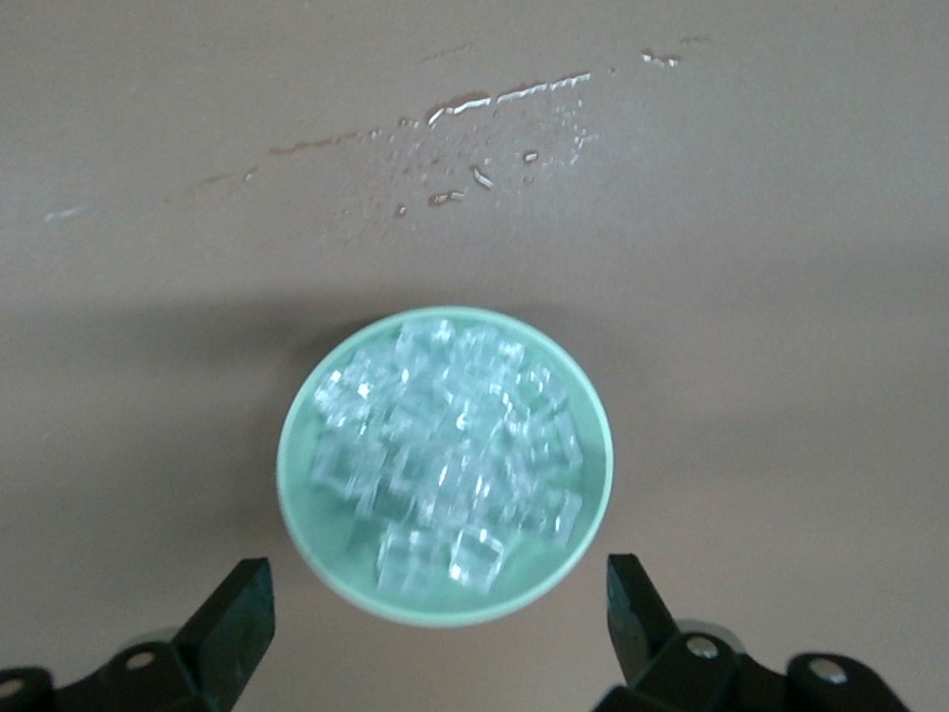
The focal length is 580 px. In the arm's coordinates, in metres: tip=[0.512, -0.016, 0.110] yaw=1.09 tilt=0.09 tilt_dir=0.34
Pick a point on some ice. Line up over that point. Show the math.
Ice: pixel (479, 549)
Going straight down, the gripper lands at: (437, 458)
Error right in the image ≈ 0.018 m
Error up in the image ≈ -0.043 m
Image right, in the arm's axes = (cos(yaw), sin(yaw)) = (cos(1.09), sin(1.09)) = (0.462, 0.887)
Image up, in the arm's axes = (-sin(yaw), cos(yaw)) = (-0.887, 0.462)
Move = error right · image right + error up · image up = 0.018 · (0.462, 0.887) + (-0.043) · (-0.887, 0.462) = (0.046, -0.004) m
New position = tip + move = (0.512, -0.016) + (0.046, -0.004) = (0.558, -0.020) m
Distance to move = √(0.046² + (-0.004)²) = 0.046 m
Lined up before the move (within 0.02 m)? 0.046 ≥ 0.02, so no
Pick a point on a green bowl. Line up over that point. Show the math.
Green bowl: pixel (318, 519)
Going straight down, the gripper lands at: (437, 458)
Error right in the image ≈ -0.051 m
Error up in the image ≈ -0.021 m
Image right, in the arm's axes = (cos(yaw), sin(yaw)) = (cos(1.09), sin(1.09)) = (0.462, 0.887)
Image up, in the arm's axes = (-sin(yaw), cos(yaw)) = (-0.887, 0.462)
Move = error right · image right + error up · image up = -0.051 · (0.462, 0.887) + (-0.021) · (-0.887, 0.462) = (-0.005, -0.055) m
New position = tip + move = (0.512, -0.016) + (-0.005, -0.055) = (0.507, -0.071) m
Distance to move = √((-0.005)² + (-0.055)²) = 0.055 m
Lined up before the move (within 0.02 m)? 0.055 ≥ 0.02, so no
